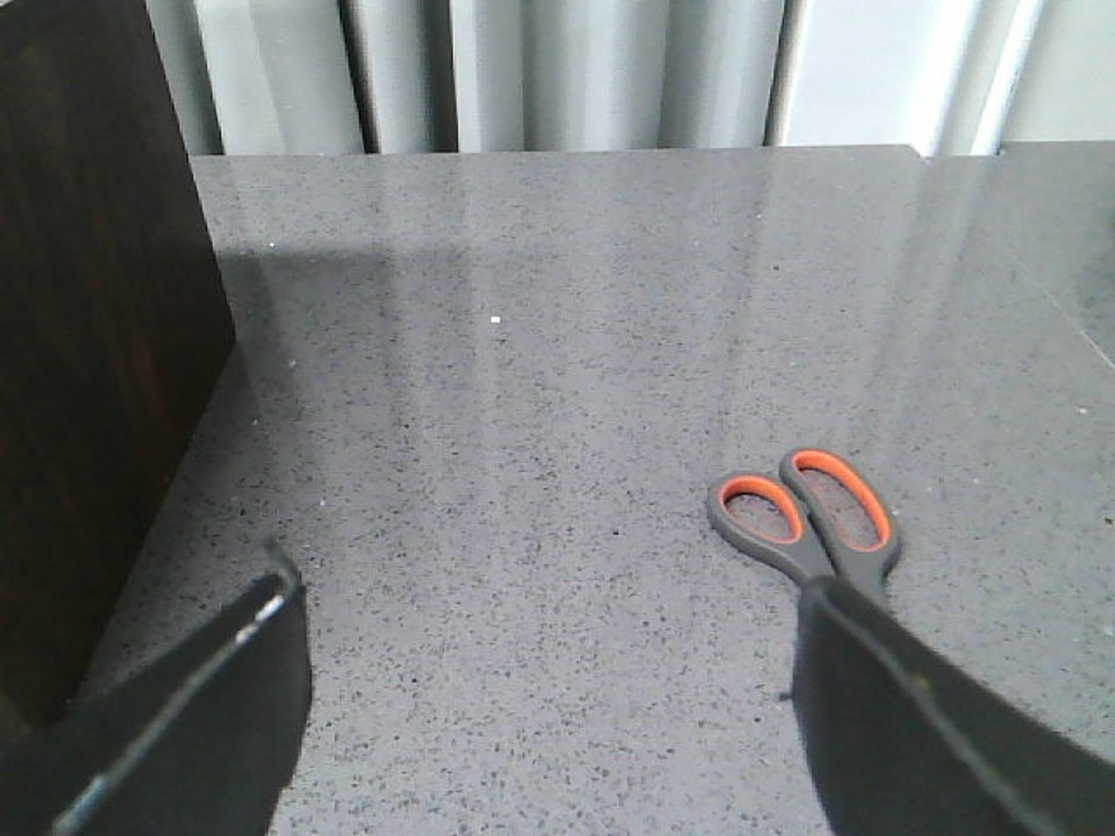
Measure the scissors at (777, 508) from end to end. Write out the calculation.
Real size ~ 8.3 cm
Edges: (710, 490), (900, 541)
Apparent size = sqrt((900 - 710)**2 + (541 - 490)**2) = 197 px
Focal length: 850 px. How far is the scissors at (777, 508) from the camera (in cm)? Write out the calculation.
Depth = focal length * real size / apparent size = 850 * 8.3 / 197 = 35.8 cm
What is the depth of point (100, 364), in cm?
33.2
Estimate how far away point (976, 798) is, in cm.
6.8
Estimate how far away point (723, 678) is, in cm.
32.7
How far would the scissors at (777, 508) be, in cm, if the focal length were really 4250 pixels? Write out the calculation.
Depth = focal length * real size / apparent size = 4250 * 8.3 / 197 = 179.1 cm
